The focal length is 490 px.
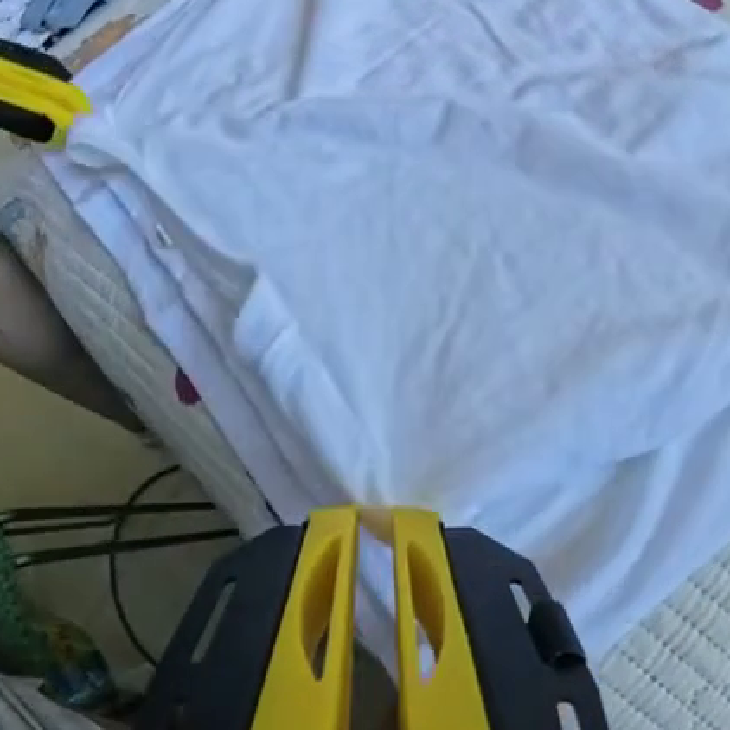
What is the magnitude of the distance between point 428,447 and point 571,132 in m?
0.15

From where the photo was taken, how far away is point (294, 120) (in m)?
0.25

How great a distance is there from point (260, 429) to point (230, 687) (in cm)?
14.6

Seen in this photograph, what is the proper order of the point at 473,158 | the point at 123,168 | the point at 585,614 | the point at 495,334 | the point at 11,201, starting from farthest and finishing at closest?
the point at 11,201 > the point at 123,168 > the point at 473,158 > the point at 495,334 > the point at 585,614

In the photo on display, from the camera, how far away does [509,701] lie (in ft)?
0.19

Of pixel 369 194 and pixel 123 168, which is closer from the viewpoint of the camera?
pixel 369 194

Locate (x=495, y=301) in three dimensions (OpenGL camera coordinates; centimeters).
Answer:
(4.8, 2.5, -18.2)

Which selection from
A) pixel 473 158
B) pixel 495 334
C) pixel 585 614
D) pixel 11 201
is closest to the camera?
pixel 585 614

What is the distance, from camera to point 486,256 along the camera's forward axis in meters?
0.19

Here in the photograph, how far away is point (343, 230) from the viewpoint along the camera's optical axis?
216 millimetres

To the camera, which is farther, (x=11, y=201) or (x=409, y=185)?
(x=11, y=201)

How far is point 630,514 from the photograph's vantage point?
0.487 feet

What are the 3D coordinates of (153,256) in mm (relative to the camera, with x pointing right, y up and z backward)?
(-113, 64, -257)

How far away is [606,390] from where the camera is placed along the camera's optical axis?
15.3 centimetres

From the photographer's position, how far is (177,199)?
24.7 cm

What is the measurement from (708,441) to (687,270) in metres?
0.06

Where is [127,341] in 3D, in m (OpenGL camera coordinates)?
(-0.132, 0.019, -0.261)

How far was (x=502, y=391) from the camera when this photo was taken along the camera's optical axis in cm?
16.7

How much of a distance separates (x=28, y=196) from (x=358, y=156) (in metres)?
0.27

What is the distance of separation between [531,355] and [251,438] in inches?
4.69

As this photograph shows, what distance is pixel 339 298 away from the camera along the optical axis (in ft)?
0.67

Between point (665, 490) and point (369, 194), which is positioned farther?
point (369, 194)

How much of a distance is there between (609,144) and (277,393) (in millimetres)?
173
